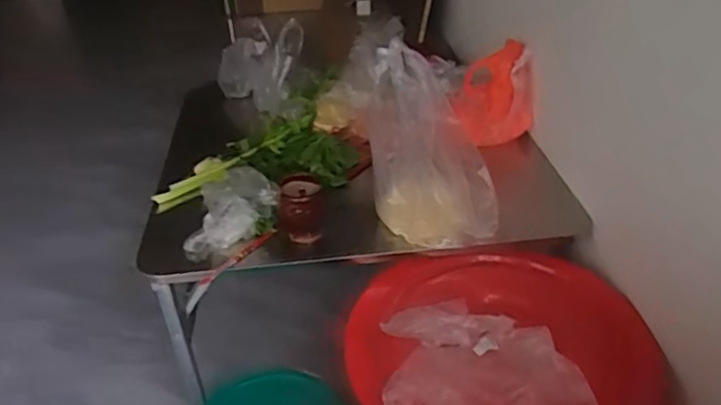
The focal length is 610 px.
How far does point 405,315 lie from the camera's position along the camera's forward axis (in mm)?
961

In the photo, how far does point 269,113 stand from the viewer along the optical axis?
4.974 feet

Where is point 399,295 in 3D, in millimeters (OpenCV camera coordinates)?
(70, 169, 1111)

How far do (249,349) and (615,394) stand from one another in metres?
0.993

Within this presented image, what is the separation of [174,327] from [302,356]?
0.507m

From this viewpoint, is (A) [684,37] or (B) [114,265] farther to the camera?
(B) [114,265]

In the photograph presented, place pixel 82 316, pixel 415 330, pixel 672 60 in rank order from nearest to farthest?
pixel 415 330 < pixel 672 60 < pixel 82 316

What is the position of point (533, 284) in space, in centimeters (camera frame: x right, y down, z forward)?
(30.3, 14.4, 106.6)

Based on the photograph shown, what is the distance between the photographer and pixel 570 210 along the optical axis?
4.826ft

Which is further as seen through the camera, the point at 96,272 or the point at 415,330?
the point at 96,272

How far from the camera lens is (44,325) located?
1.849 meters

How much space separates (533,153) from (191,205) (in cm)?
77.8

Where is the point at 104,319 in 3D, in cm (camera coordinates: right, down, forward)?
(-76.5, 35.1, 181.5)

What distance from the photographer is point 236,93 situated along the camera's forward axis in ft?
5.435

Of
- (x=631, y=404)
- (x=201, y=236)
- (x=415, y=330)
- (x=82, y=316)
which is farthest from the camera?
(x=82, y=316)

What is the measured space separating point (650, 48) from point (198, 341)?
57.74 inches

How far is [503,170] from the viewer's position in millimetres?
1435

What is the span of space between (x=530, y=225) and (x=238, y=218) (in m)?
0.731

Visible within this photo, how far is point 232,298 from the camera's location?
161.1 cm

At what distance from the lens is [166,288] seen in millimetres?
1186

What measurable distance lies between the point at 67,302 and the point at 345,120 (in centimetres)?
109.0

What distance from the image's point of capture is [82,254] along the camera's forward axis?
1917mm

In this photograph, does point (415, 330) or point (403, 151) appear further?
point (403, 151)
